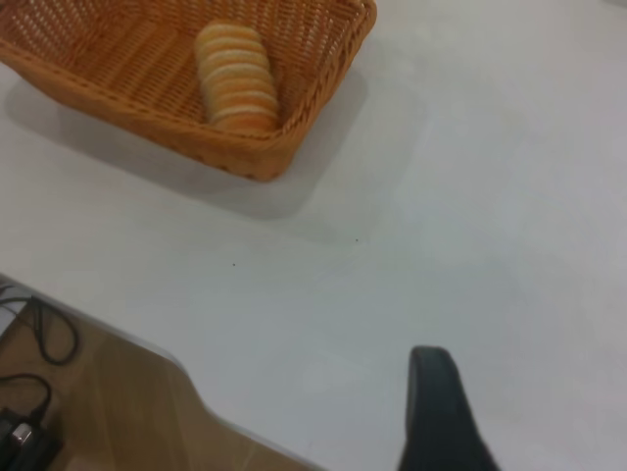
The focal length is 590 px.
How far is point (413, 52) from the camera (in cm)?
61.1
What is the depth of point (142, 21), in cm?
60.2
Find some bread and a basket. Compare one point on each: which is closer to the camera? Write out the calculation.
Bread: pixel (235, 78), depth ≈ 50.3 cm
Basket: pixel (148, 110), depth ≈ 44.5 cm
Comparison: 44.5 < 50.3
Closer to the camera: basket
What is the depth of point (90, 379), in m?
1.303
